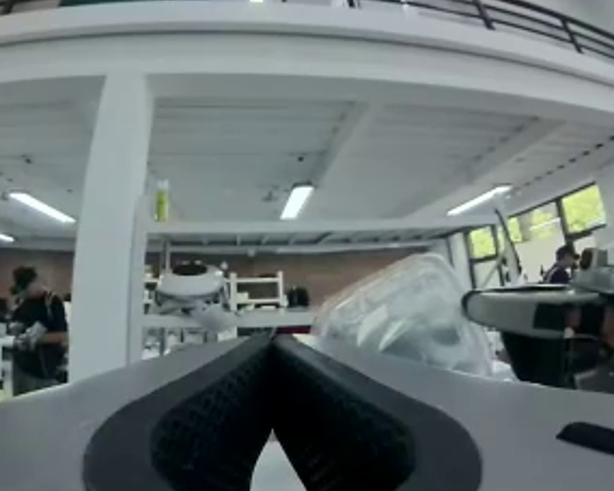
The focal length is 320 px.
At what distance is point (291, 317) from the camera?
5.183 feet

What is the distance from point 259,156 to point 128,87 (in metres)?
1.818

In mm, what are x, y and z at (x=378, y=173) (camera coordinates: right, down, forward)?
(872, -853, 3871)

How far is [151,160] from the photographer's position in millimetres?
3066

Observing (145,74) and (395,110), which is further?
(395,110)

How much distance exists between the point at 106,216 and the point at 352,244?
161.5 centimetres

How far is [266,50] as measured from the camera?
5.175 feet

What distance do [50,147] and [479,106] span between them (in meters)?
3.757

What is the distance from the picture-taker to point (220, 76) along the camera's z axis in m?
1.545

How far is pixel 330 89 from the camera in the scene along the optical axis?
5.761 feet

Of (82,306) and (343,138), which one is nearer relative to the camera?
(82,306)

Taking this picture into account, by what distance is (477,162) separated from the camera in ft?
12.547

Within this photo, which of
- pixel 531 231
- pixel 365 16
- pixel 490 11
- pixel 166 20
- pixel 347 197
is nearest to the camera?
pixel 166 20

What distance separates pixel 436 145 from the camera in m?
3.276

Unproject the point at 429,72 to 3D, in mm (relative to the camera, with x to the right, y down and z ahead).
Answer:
(788, -1034, 1787)

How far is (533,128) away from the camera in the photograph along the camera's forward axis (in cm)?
289.9

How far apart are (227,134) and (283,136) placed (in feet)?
1.680

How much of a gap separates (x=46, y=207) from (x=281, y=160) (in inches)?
112.29

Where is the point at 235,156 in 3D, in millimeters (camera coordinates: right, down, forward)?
(-707, -887, 3114)

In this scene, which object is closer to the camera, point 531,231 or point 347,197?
point 347,197

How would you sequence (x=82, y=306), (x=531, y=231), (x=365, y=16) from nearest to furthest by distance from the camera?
(x=82, y=306) < (x=365, y=16) < (x=531, y=231)

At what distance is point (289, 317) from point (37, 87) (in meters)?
1.914

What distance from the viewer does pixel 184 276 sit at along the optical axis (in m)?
1.472
